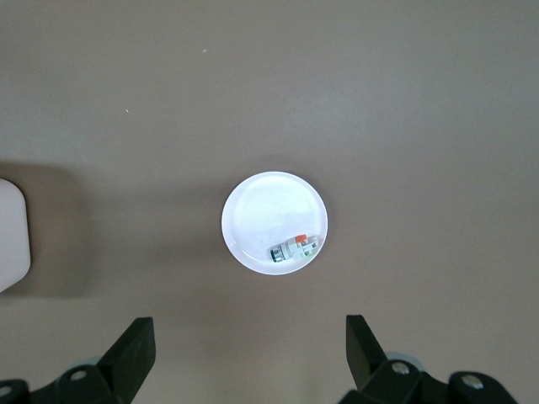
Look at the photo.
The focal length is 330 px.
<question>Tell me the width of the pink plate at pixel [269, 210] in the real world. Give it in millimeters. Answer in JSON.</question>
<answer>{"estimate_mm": 186}</answer>
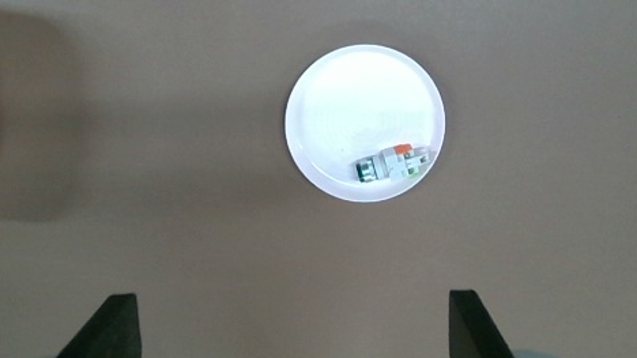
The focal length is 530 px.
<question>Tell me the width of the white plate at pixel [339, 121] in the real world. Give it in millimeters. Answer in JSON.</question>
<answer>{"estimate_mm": 185}</answer>
